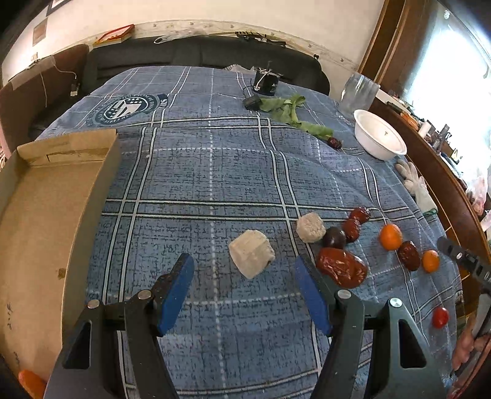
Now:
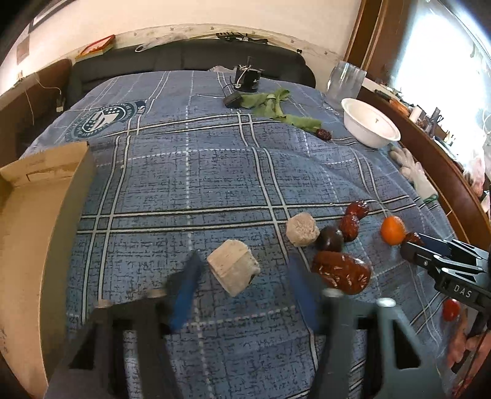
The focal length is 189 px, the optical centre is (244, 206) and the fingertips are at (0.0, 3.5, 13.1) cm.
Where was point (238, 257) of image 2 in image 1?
[258, 245]
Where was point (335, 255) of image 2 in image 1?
[338, 251]
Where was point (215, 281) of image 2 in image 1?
[233, 265]
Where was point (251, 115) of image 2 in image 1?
[270, 120]
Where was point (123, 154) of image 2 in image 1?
[149, 145]
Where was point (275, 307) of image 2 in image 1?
[284, 293]
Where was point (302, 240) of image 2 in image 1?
[310, 237]
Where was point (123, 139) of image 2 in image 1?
[149, 130]
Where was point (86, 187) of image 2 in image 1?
[113, 172]
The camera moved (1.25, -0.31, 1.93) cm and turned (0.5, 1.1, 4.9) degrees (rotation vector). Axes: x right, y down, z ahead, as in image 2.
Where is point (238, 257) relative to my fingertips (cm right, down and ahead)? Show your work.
Match in image 1: (258, 245)
Lens distortion: small
With the camera's turn undone = (258, 245) rotated by (-0.5, -1.1, -4.9) degrees = (258, 245)
Parallax in x = 258 - 238 = 20 px
Pixels from centre = 258 - 244 = 14 px
Depth = (focal length * move right - pixels from centre * move ahead) / parallax = (189 * 1.25 - 14 * 1.93) / 20 = (236.25 - 27.02) / 20 = 209.23 / 20 = 10.5 cm
Right of the camera = (x - centre x) * depth / focal length = (238 - 244) * 10.5 / 189 = -0.3 cm
Down from the camera = (y - centre y) * depth / focal length = (257 - 206) * 10.5 / 189 = 2.8 cm
From the fingertips = (right, down, depth) - fingertips = (-0.3, 2.8, 10.5) - (0.0, 3.5, 13.1) = (-0.3, -0.7, -2.6) cm
Between the fingers? maybe
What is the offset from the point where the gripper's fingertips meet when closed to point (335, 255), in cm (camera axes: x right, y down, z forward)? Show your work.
Match in image 1: (338, 251)
Lens distortion: large, but it mostly cancels out here
With the camera's turn undone = (338, 251) rotated by (-0.5, -1.1, -4.9) degrees = (337, 244)
Parallax in y = 244 - 255 = -11 px
Pixels from centre = 244 - 206 = 38 px
Depth = (focal length * move down - pixels from centre * move ahead) / parallax = (189 * (-0.31) - 38 * 1.93) / (-11) = (-58.59 - 73.34) / (-11) = -131.93 / (-11) = 12.0 cm
Right of the camera ~ 6.4 cm
Down from the camera ~ 3.5 cm
From the fingertips = (right, down, depth) - fingertips = (6.4, 3.5, 12.0) - (0.0, 3.5, 13.1) = (6.4, 0.0, -1.1) cm
Between the fingers? no
